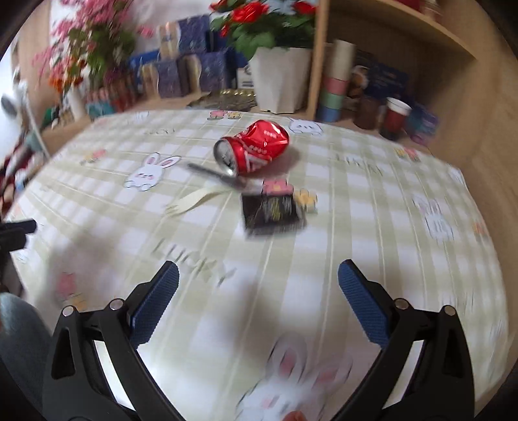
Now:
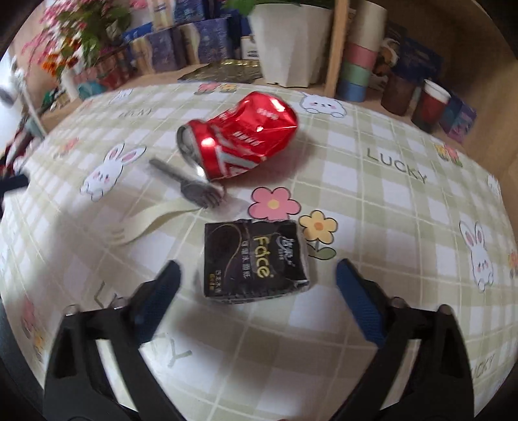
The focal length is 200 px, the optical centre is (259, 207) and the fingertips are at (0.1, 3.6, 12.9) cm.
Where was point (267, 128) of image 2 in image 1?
[270, 143]
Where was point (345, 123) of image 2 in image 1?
[321, 139]
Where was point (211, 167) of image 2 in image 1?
[242, 165]
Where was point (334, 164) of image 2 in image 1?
[313, 164]
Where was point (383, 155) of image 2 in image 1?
[348, 158]
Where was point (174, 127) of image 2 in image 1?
[199, 143]
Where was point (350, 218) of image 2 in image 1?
[325, 194]
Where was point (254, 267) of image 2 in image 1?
[271, 214]
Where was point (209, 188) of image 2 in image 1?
[237, 179]
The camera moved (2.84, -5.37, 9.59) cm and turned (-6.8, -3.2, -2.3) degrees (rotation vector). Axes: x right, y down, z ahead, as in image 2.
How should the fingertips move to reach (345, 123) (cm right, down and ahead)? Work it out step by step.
In image 1: (321, 139)
Lens distortion: too large to triangulate
Estimated depth ≈ 23.8 cm
Right of the camera ≈ 11.7 cm
Down from the camera ≈ -11.5 cm
From the fingertips = (right, down, depth) − fingertips = (11.7, -11.5, 23.8) − (0.1, 3.6, 12.9) = (11.6, -15.1, 10.9) cm
If I closed now, would that point be between the fingertips? no
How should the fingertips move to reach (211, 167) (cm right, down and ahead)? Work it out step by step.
In image 1: (242, 165)
Lens distortion: small
Corrected for the turn = (242, 165) rotated by (6.8, 3.2, 2.3) degrees = (255, 139)
Parallax in x = 255 − 211 = 44 px
Pixels from centre = 255 − 259 = -4 px
Depth = (focal length × move right − pixels from centre × move ahead) ÷ parallax = (200 × 2.84 − (-4) × 9.59) ÷ 44 = (568 − (-38.36)) ÷ 44 = 606.36 ÷ 44 = 13.8 cm
Right of the camera = (x − centre x) × depth ÷ focal length = (211 − 259) × 13.8 ÷ 200 = -3.3 cm
Down from the camera = (y − centre y) × depth ÷ focal length = (167 − 207) × 13.8 ÷ 200 = -2.8 cm
From the fingertips = (right, down, depth) − fingertips = (-3.3, -2.8, 13.8) − (0.1, 3.6, 12.9) = (-3.4, -6.4, 0.9) cm
If I closed now, would that point be between the fingertips? no
